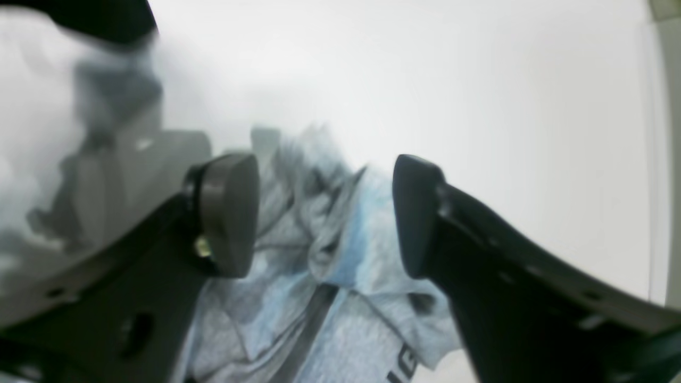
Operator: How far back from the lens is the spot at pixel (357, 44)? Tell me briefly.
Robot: Maybe 22.7cm.
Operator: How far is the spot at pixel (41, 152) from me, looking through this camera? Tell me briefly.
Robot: That's 16.8cm.
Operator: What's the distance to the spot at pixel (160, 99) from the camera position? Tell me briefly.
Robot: Close to 18.2cm.
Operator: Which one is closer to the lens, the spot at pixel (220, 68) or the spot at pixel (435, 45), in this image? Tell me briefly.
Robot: The spot at pixel (220, 68), by the look of it.
